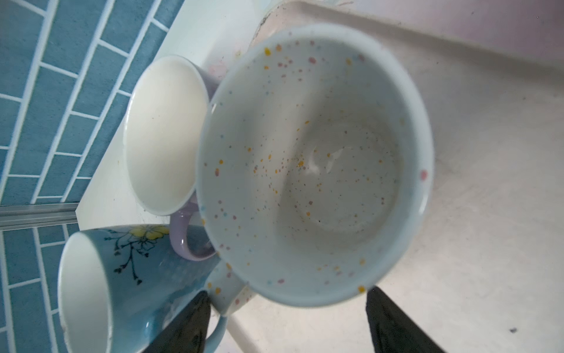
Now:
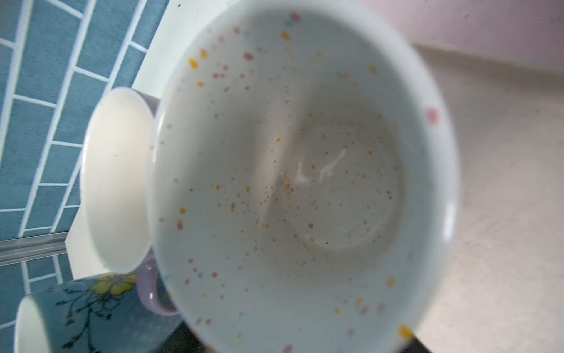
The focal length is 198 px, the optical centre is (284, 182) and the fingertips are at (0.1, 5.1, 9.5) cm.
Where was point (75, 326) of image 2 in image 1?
[121, 257]
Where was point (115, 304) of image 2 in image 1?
[151, 246]
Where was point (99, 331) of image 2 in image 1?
[140, 265]
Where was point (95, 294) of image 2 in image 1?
[134, 237]
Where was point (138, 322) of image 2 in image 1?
[170, 263]
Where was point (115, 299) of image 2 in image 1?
[150, 242]
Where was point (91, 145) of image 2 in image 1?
[134, 104]
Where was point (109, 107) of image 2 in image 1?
[155, 72]
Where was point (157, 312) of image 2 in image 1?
[186, 257]
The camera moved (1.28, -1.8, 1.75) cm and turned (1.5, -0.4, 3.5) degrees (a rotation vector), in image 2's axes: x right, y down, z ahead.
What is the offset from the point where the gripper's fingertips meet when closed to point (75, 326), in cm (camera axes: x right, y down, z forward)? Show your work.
Same point in image 1: (121, 257)
Lens distortion: small
With the camera's turn undone = (121, 257) rotated by (-1.5, 0.4, -3.5) degrees = (127, 272)
Parallax in y = 272 - 326 = -54 px
Pixels from centre = 272 - 182 = 90 px
Depth = (focal length × move down - pixels from centre × move ahead) / parallax = (198 × (-1.8) - 90 × 1.75) / (-54) = (-356.4 - 157.5) / (-54) = -513.9 / (-54) = 9.5 cm
Right of the camera ≈ -10.1 cm
Down from the camera ≈ 6.4 cm
Offset = (right, down, depth) - fingertips = (-10.1, 6.4, 9.5) - (0.1, 5.1, 9.5) = (-10.2, 1.3, 0.0) cm
Between the fingers? no
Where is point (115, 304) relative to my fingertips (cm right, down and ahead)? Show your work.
Same point in image 1: (151, 246)
Lens distortion: small
With the camera's turn undone = (151, 246) rotated by (-1.5, 0.4, -3.5) degrees = (156, 259)
Parallax in y = 259 - 304 = -45 px
Pixels from centre = 259 - 182 = 77 px
Depth = (focal length × move down - pixels from centre × move ahead) / parallax = (198 × (-1.8) - 77 × 1.75) / (-45) = (-356.4 - 134.75) / (-45) = -491.15 / (-45) = 10.9 cm
Right of the camera ≈ -9.3 cm
Down from the camera ≈ 6.2 cm
Offset = (right, down, depth) - fingertips = (-9.3, 6.2, 10.9) - (0.1, 5.1, 9.5) = (-9.4, 1.1, 1.4) cm
Between the fingers? no
